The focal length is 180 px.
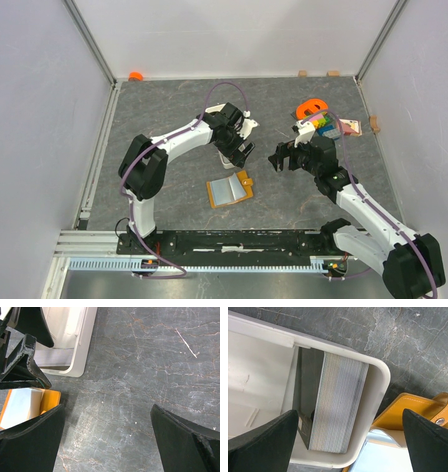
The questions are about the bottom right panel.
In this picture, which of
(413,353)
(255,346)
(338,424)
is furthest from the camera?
(413,353)

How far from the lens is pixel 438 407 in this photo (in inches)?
6.64

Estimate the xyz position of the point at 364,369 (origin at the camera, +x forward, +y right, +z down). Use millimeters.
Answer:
(129, 19, -14)

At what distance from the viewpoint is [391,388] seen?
0.655ft

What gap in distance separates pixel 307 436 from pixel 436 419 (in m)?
0.123

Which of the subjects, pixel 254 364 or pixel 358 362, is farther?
pixel 254 364

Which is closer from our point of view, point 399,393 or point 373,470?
point 399,393

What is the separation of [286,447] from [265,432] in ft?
0.095

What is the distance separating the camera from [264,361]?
6.78 inches

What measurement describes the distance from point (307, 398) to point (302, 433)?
0.104 feet

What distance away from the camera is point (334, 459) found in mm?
153

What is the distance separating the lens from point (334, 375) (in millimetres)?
128

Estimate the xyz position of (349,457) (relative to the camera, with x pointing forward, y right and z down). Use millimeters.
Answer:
(156, 10, 59)

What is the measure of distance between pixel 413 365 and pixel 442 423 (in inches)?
2.65

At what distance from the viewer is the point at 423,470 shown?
10.0cm

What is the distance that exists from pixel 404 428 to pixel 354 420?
4.0 cm

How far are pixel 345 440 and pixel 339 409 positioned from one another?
0.101 ft

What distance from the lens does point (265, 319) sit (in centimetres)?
15.9

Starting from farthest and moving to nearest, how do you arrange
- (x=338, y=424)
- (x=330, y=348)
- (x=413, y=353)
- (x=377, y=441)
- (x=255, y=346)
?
(x=377, y=441) → (x=413, y=353) → (x=255, y=346) → (x=338, y=424) → (x=330, y=348)

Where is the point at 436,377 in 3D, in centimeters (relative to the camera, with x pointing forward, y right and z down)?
(20.1, 11.5, -1.4)

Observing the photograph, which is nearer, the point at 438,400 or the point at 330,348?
the point at 330,348

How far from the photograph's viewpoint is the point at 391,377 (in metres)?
0.195

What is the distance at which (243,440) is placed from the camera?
0.086 meters
